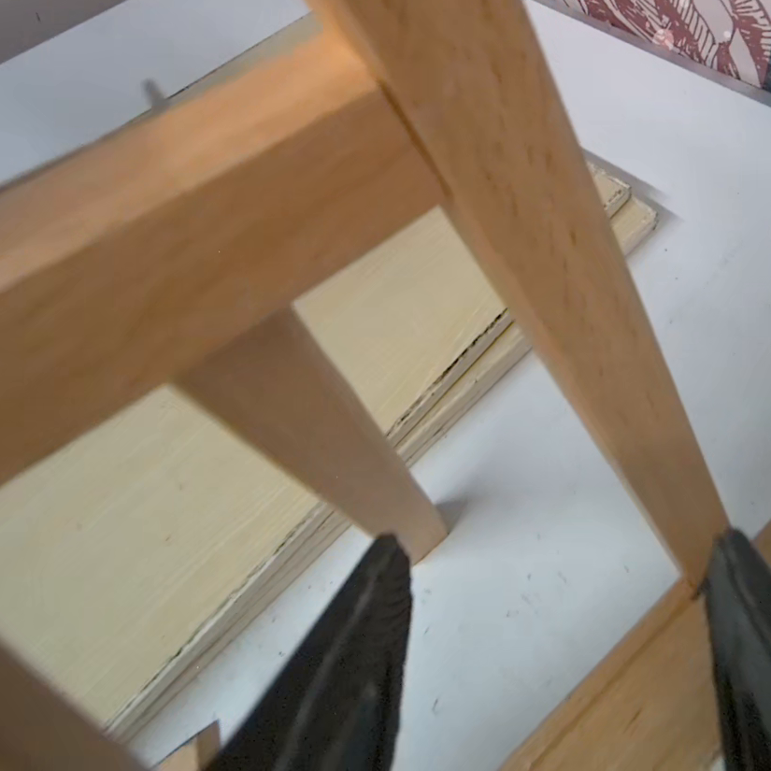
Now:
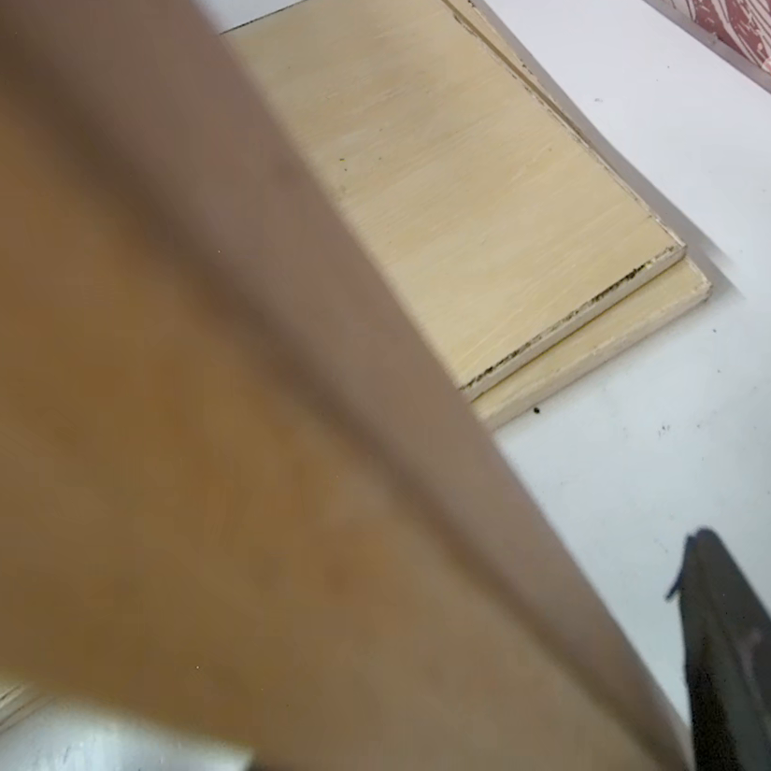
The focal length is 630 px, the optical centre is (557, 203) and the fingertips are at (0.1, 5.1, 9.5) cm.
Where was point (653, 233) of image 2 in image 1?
[602, 182]
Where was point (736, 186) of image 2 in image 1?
[657, 137]
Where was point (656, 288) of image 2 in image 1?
[616, 223]
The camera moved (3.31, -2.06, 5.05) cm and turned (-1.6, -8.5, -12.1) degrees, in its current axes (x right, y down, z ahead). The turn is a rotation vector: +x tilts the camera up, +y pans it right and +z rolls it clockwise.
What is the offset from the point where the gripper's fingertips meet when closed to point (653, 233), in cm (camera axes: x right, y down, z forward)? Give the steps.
In image 1: (602, 182)
Lens distortion: small
Corrected for the turn = (602, 182) rotated by (1.6, 8.5, 12.1) degrees = (702, 184)
Parallax in x = 702 - 653 = 49 px
Pixels from centre = 702 - 557 = 145 px
Depth = (focal length * move right - pixels from centre * move ahead) / parallax = (630 * 3.31 - 145 * 5.05) / 49 = (2085.3 - 732.25) / 49 = 1353.05 / 49 = 27.6 cm
Right of the camera = (x - centre x) * depth / focal length = (653 - 557) * 27.6 / 630 = 4.2 cm
Down from the camera = (y - centre y) * depth / focal length = (233 - 203) * 27.6 / 630 = 1.3 cm
From the fingertips = (right, down, depth) - fingertips = (4.2, 1.3, 27.6) - (0.1, 5.1, 9.5) = (4.1, -3.8, 18.1) cm
Would the fingertips close on that exact spot? no
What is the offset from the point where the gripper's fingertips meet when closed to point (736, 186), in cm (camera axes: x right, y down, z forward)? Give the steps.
In image 1: (657, 137)
Lens distortion: small, but non-square pixels can throw off triangulation
Estimated depth ≈ 32.6 cm
Right of the camera = (x - centre x) * depth / focal length = (736 - 557) * 32.6 / 630 = 9.3 cm
Down from the camera = (y - centre y) * depth / focal length = (186 - 203) * 32.6 / 630 = -0.9 cm
From the fingertips = (right, down, depth) - fingertips = (9.3, -0.9, 32.6) - (0.1, 5.1, 9.5) = (9.2, -6.0, 23.1) cm
Would the fingertips close on that exact spot? no
